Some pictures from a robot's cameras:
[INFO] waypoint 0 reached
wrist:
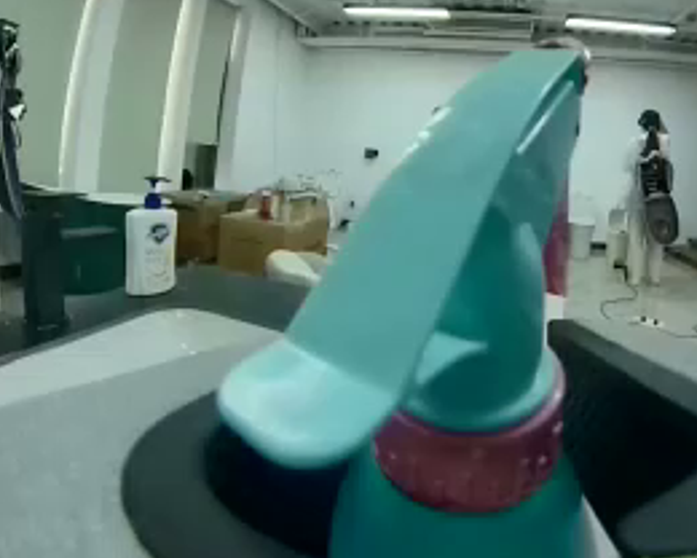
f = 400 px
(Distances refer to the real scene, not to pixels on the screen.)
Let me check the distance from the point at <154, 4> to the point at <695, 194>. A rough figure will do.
About 6.5 meters, straight-line.
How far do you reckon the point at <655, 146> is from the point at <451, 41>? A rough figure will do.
About 2.6 meters.
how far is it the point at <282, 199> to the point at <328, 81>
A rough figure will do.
Best guess: 2.4 meters.
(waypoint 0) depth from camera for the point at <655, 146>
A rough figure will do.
Roughly 2.9 meters.
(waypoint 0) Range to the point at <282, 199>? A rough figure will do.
I'd estimate 3.3 meters.
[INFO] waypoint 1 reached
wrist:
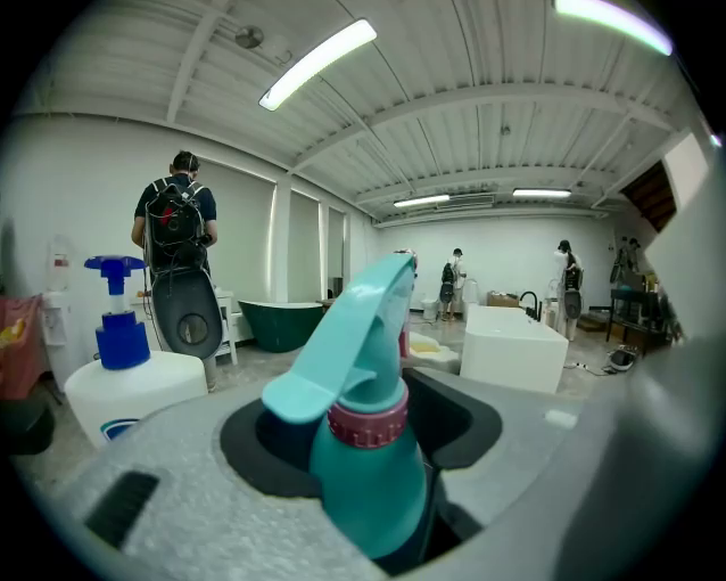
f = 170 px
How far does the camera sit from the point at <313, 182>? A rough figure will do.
3.0 meters.
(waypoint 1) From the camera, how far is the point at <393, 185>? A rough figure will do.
Around 3.2 meters.
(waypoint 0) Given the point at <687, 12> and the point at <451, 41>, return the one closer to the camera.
The point at <687, 12> is closest.
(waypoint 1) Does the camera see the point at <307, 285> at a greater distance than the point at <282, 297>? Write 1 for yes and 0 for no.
1
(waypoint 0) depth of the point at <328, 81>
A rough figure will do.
4.8 meters from the camera.
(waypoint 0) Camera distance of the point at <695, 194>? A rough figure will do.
4.0 meters, roughly.
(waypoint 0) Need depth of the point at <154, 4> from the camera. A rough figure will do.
3.0 meters from the camera.
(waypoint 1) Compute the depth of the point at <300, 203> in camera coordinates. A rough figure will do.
2.9 meters, roughly.
